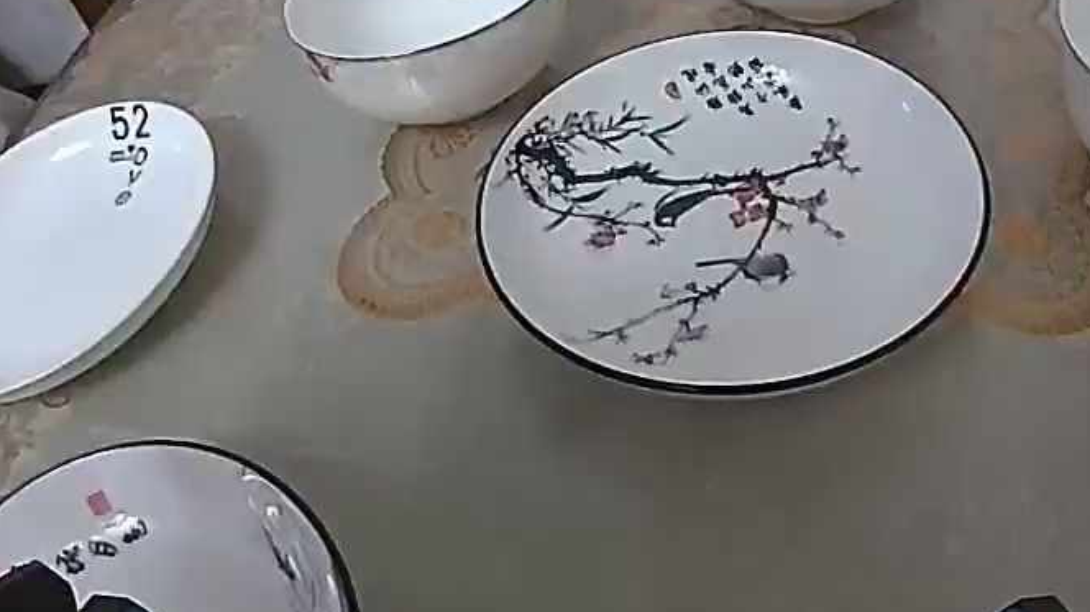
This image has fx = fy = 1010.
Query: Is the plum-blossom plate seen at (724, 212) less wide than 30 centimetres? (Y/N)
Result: Y
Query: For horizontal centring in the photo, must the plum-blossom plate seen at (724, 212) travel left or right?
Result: left
